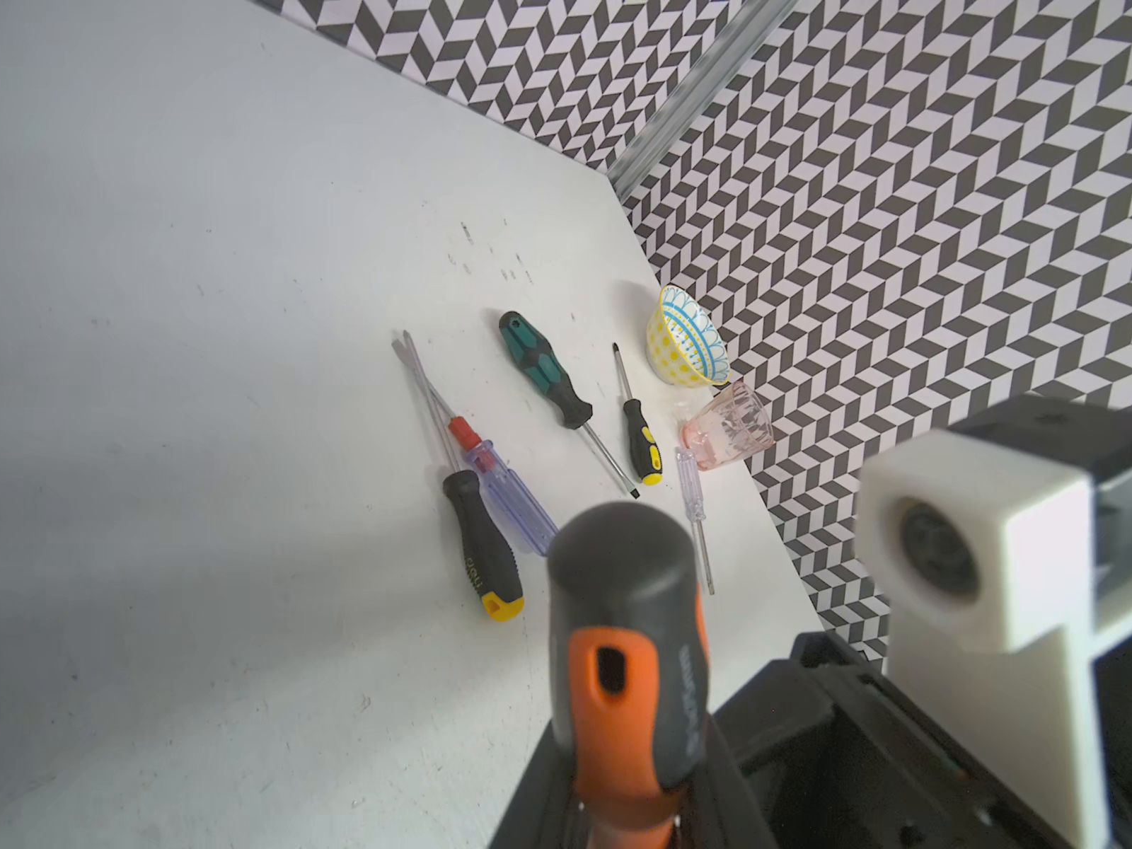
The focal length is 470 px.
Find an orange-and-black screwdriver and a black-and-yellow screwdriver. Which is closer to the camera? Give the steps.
Orange-and-black screwdriver: pixel (630, 641), depth: about 6.9 cm
Black-and-yellow screwdriver: pixel (644, 455), depth: about 44.7 cm
Compare the depths: 6.9 < 44.7
Closer: orange-and-black screwdriver
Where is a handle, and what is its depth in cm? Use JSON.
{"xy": [489, 558], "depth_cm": 28.1}
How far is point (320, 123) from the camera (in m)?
0.36
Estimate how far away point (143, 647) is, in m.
0.18
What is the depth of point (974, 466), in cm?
8.9
